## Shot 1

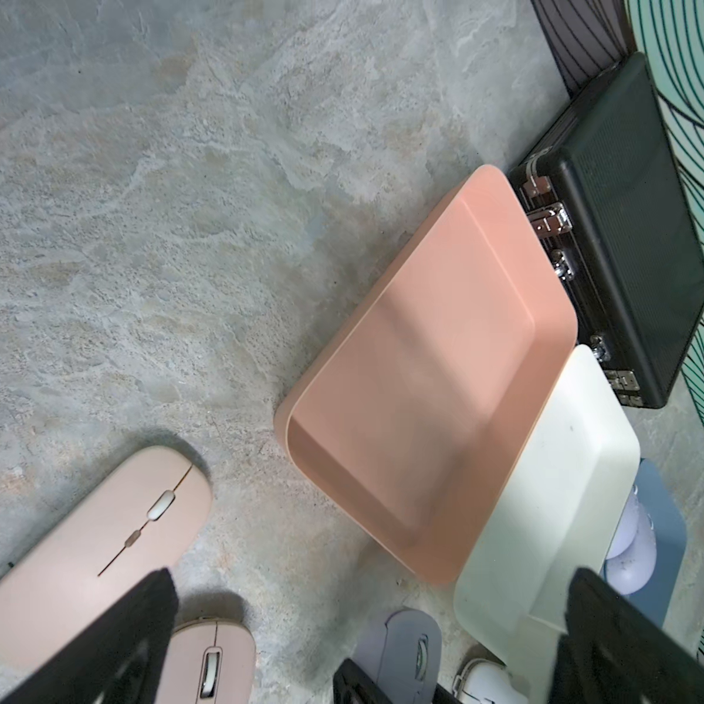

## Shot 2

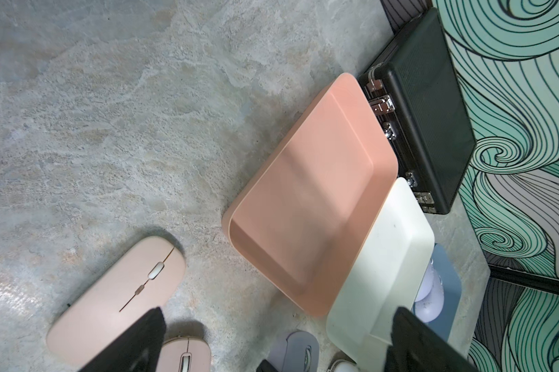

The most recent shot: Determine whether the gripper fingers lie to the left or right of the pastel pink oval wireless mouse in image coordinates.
right
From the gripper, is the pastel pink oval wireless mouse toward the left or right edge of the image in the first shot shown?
left
